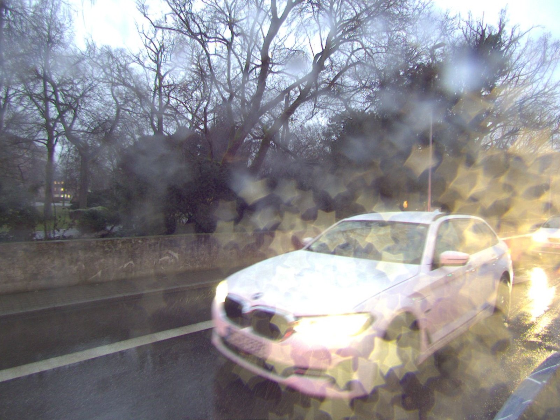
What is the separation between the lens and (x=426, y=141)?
60.0 feet

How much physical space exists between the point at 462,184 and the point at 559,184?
1361 inches

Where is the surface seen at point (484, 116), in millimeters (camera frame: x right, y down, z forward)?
(10788, -4751, 19062)

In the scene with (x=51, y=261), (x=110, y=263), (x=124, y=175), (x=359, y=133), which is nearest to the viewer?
(x=51, y=261)

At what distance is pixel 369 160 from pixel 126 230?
9965mm

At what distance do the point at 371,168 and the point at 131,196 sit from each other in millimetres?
9790

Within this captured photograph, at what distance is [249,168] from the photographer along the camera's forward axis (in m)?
14.2

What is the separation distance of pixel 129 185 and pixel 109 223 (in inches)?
174

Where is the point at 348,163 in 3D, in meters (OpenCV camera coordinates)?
(2.89, -1.92, 14.93)

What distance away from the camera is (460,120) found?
18741 mm

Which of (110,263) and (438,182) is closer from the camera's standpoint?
(110,263)

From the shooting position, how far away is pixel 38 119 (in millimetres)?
20641

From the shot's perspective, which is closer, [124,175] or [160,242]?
[160,242]

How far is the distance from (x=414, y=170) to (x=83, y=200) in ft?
103

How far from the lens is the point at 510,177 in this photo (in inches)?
1064

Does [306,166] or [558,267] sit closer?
[558,267]

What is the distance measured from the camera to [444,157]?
20346mm

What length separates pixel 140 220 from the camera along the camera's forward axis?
333 inches

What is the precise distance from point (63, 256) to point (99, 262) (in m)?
0.62

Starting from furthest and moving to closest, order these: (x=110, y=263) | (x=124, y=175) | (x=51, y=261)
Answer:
(x=124, y=175) > (x=110, y=263) > (x=51, y=261)

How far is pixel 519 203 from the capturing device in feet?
93.8

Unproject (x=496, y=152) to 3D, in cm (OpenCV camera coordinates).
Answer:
(1709, -444, 2862)

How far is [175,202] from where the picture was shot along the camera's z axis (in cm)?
863
